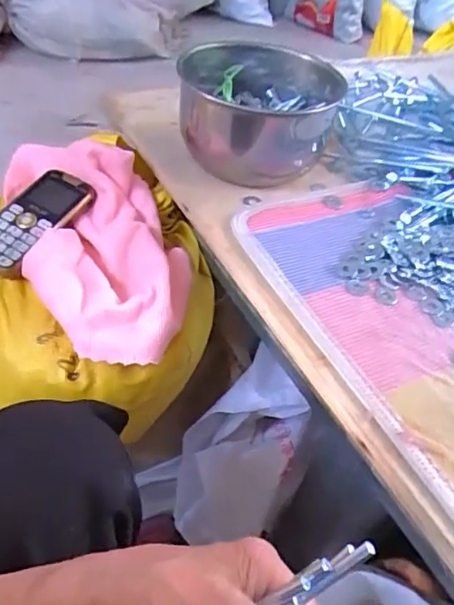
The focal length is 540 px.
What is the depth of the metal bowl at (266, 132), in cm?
59.0
